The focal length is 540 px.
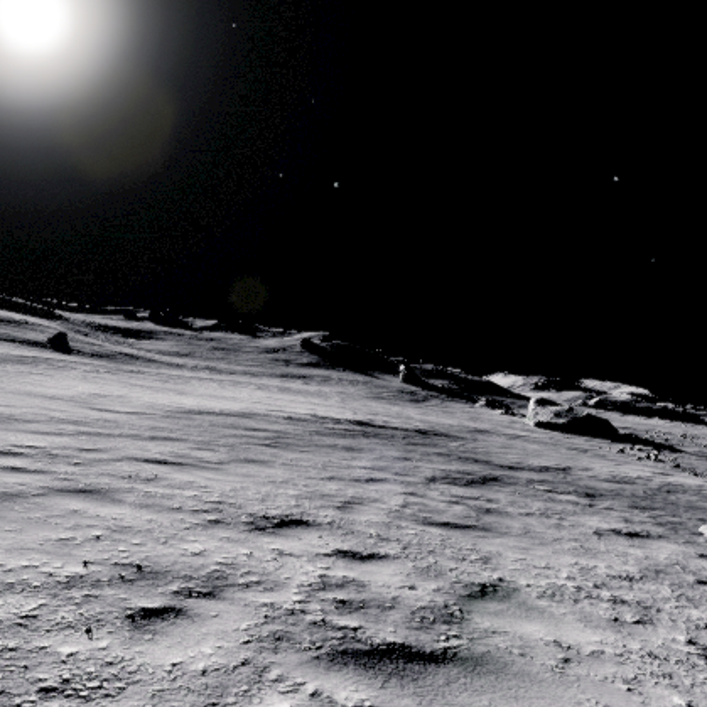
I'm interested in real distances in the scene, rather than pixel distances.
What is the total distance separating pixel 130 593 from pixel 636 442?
4332 centimetres

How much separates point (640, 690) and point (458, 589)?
1.50 m

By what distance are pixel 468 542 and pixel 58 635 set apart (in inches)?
185

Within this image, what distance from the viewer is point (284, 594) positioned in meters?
3.66

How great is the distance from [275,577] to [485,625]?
1.52 m

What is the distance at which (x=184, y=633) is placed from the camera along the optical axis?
9.25 ft

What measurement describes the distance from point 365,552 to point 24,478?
3825 millimetres

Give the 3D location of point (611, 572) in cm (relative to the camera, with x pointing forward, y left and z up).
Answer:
(600, -273, -238)

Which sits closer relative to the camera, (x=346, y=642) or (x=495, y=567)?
(x=346, y=642)

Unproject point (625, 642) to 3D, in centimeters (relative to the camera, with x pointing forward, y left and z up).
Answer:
(400, -192, -209)

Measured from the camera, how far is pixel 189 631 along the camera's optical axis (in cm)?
285

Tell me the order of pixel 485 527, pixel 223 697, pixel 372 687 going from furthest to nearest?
1. pixel 485 527
2. pixel 372 687
3. pixel 223 697

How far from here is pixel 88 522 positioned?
4499 mm

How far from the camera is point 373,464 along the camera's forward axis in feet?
38.5

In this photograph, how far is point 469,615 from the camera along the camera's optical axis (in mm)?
3952

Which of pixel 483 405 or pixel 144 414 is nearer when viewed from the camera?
pixel 144 414

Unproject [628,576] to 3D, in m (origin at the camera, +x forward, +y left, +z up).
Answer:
(5.98, -2.90, -2.40)

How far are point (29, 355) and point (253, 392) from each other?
14034mm

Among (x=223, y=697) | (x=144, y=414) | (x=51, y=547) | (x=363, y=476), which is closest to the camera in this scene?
(x=223, y=697)

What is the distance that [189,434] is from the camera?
38.3 feet

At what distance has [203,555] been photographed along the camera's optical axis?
4161 mm

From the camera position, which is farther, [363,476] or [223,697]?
[363,476]

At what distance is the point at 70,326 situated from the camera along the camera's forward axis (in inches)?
2988
